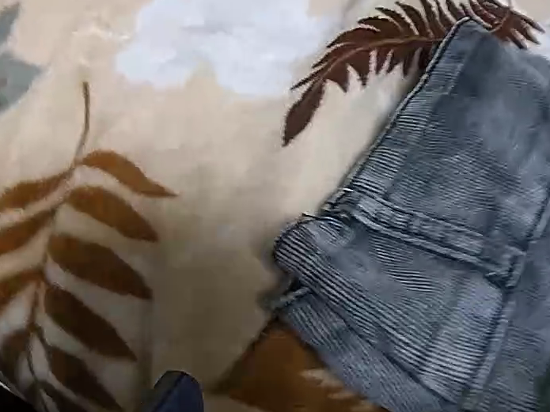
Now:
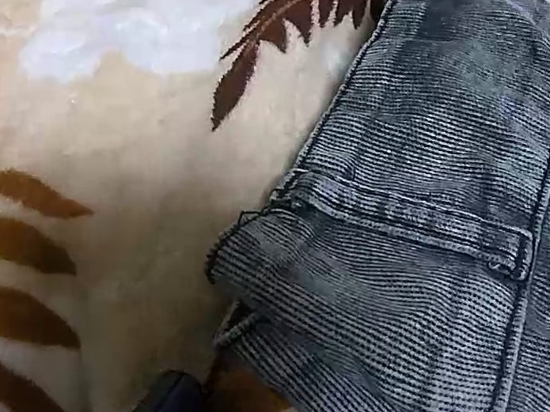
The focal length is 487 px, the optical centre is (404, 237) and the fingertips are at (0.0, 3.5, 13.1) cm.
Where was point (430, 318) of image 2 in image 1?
[435, 302]
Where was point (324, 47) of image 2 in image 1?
[377, 90]
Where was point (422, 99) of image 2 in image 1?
[451, 142]
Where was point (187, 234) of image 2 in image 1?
[254, 222]
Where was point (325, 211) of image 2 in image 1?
[365, 223]
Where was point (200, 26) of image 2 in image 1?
[275, 57]
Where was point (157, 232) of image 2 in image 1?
[229, 218]
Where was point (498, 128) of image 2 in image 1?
[508, 171]
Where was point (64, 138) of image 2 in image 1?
[155, 133]
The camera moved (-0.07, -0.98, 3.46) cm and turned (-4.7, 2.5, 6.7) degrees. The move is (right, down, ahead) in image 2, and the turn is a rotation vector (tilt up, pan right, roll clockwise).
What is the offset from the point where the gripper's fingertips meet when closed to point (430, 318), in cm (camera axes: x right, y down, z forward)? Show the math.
Match in image 1: (435, 302)
Lens distortion: small
Without the rotation = (435, 302) rotated by (4.7, -2.5, -6.7) degrees = (419, 259)
Disparity in y = 259 - 318 = -59 px
Pixels from centre = 259 - 237 = 22 px
Depth = (focal length * move down - pixels from centre * move ahead) / disparity = (487 * (-0.98) - 22 * 3.46) / (-59) = (-477.26 - 76.12) / (-59) = -553.38 / (-59) = 9.4 cm
Right of the camera = (x - centre x) * depth / focal length = (430 - 404) * 9.4 / 487 = 0.5 cm
Down from the camera = (y - centre y) * depth / focal length = (318 - 237) * 9.4 / 487 = 1.6 cm
From the fingertips = (right, down, depth) - fingertips = (0.5, 1.6, 9.4) - (0.0, 3.5, 13.1) = (0.5, -1.9, -3.7) cm
Would the fingertips close on that exact spot? no
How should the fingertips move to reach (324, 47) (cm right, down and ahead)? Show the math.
Match in image 1: (377, 90)
Lens distortion: too large to triangulate
Estimated depth ≈ 15.6 cm
Right of the camera ≈ -2.7 cm
Down from the camera ≈ -6.5 cm
From the fingertips = (right, down, depth) - fingertips = (-2.7, -6.5, 15.6) - (0.0, 3.5, 13.1) = (-2.7, -10.0, 2.5) cm
Would the fingertips close on that exact spot? no
